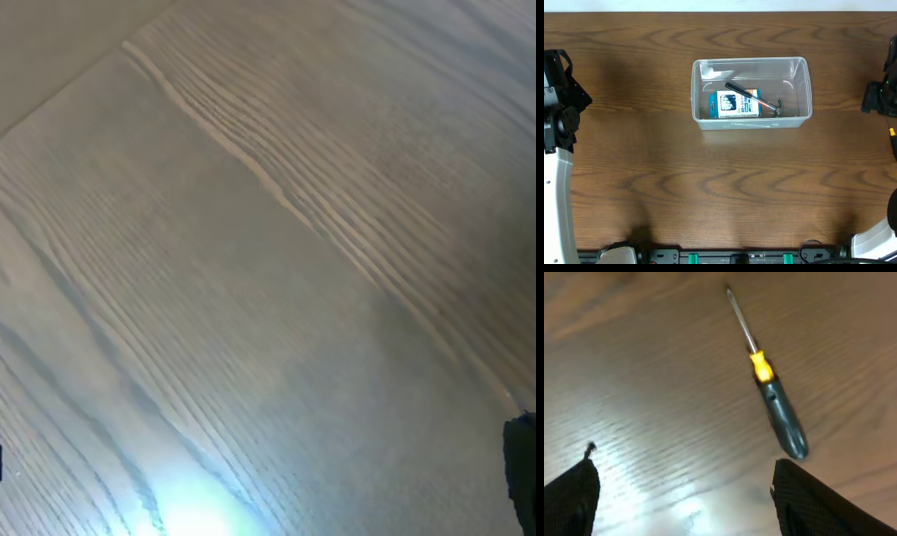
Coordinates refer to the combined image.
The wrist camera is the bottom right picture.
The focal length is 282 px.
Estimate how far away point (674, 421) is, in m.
0.220
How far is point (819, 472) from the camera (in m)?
0.255
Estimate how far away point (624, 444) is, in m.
0.218
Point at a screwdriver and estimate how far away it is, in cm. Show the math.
Position in the image: (773, 402)
Endpoints: (726, 286), (801, 459)
Apparent span = sqrt((801 - 726)**2 + (459 - 286)**2) = 189 px
True span ~ 14.7 cm
Distance = focal length * true span / apparent span = 282 * 14.7 / 189 = 21.9 cm
